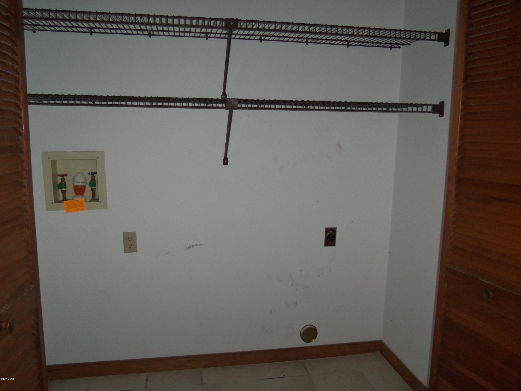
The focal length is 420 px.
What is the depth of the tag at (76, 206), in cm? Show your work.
Opposite edges: (64, 207), (85, 204)
True size ≈ 10.8 cm
Size in pixels = √((85 - 64)² + (207 - 204)²) = 21 px
Depth = focal length × true size / size in pixels = 420 × 10.8 / 21 = 216.0 cm
